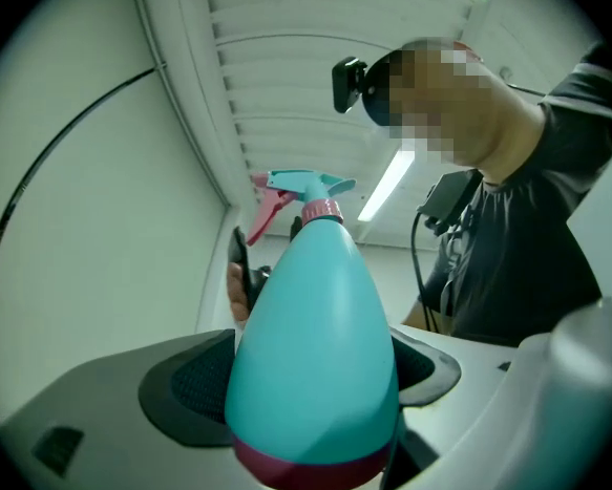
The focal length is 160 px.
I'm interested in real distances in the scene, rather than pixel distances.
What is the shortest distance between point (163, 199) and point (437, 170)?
9.709 ft

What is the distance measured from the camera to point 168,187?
3.385ft

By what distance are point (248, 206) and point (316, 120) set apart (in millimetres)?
1574

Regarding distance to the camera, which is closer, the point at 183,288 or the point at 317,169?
the point at 183,288

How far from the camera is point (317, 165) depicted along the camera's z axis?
1.884 meters

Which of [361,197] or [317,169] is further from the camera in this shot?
[361,197]

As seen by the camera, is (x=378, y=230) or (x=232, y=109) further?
(x=378, y=230)

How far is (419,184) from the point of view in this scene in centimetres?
187.0

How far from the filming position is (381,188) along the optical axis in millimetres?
1566

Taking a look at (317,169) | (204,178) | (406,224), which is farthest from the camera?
(406,224)

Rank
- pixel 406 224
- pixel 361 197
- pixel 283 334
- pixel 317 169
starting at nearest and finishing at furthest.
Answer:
pixel 283 334 < pixel 317 169 < pixel 361 197 < pixel 406 224

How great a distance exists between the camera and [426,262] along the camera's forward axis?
9.536 ft

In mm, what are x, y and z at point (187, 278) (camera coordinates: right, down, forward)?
(-1212, 339, 1375)

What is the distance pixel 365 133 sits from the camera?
1.423 metres

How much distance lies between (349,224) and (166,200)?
280.2 cm

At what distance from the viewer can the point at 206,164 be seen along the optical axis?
4.809 feet

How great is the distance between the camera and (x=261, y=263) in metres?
2.910

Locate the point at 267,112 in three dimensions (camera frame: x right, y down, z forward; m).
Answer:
(-0.381, -1.328, 1.302)

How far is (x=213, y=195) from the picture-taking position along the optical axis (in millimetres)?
1763

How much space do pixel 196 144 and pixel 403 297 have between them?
3.841m

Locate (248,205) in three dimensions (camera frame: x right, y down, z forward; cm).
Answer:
(-90.3, -63.1, 236.9)

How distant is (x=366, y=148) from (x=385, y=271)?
2242mm

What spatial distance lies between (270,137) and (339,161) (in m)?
0.852
